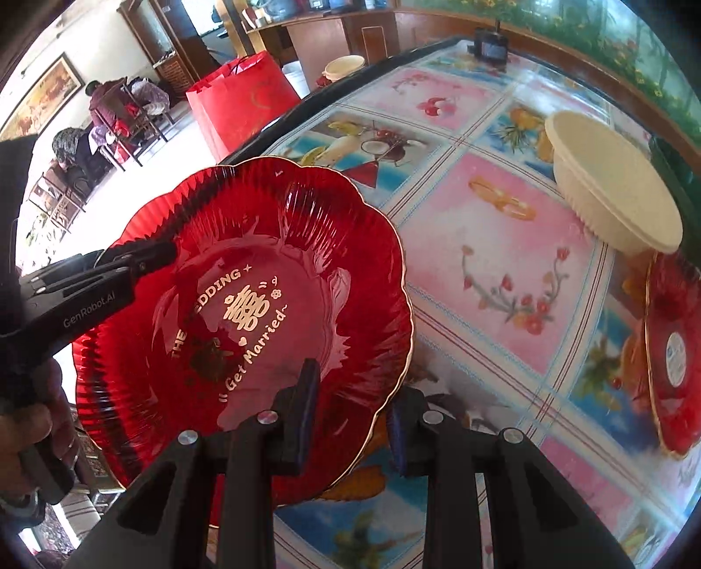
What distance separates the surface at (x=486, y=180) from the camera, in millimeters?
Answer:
165 mm.
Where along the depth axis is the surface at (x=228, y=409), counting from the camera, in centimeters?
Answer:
14 cm.
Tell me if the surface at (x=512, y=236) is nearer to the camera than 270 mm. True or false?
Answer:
True.
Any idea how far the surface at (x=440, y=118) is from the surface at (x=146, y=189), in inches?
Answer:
93 in.
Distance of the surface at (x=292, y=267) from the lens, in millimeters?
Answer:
160 mm.
